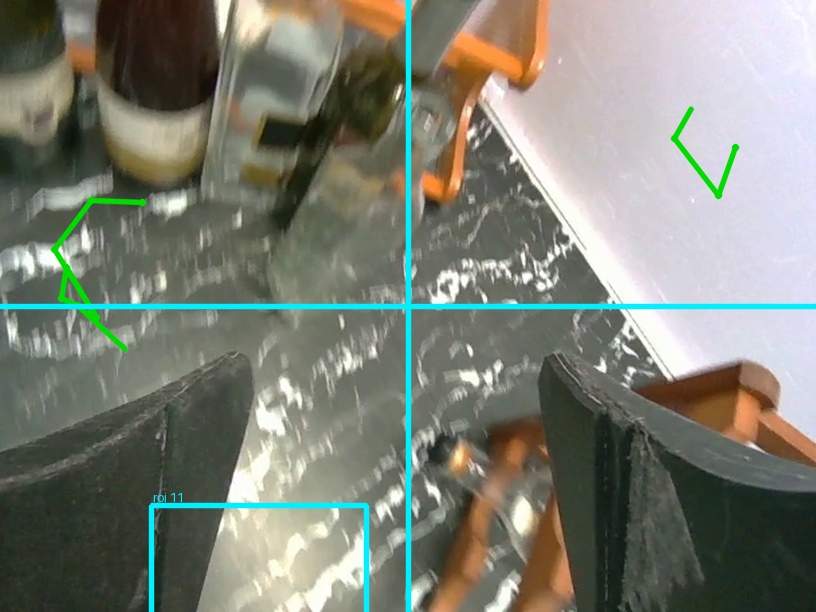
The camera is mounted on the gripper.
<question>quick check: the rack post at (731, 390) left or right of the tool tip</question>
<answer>right</answer>
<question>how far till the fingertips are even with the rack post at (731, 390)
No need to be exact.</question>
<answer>8 centimeters</answer>
